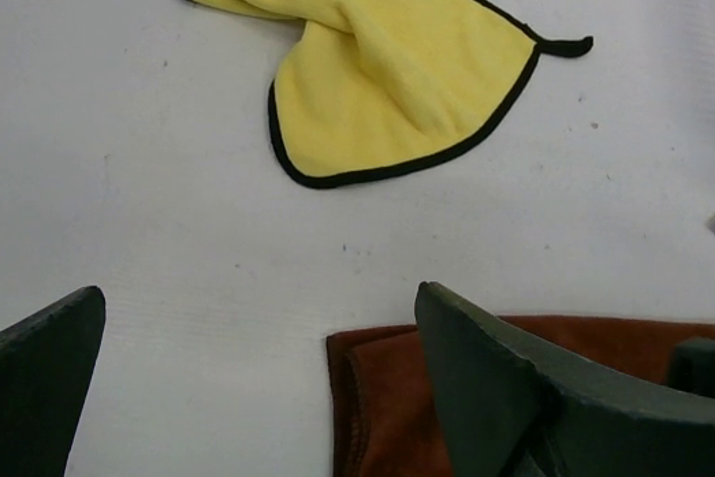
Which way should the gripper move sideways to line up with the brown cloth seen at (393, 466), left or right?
Right

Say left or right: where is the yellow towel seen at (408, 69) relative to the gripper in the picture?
Right

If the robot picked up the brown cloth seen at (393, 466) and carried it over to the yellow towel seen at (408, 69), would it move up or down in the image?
Up

